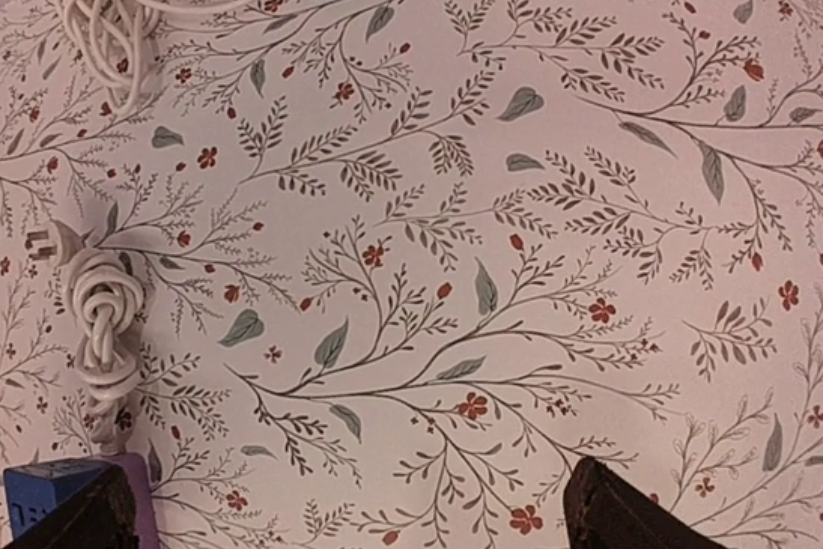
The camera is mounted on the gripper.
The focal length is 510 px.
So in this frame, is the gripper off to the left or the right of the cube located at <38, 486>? Right
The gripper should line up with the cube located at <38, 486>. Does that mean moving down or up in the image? Down
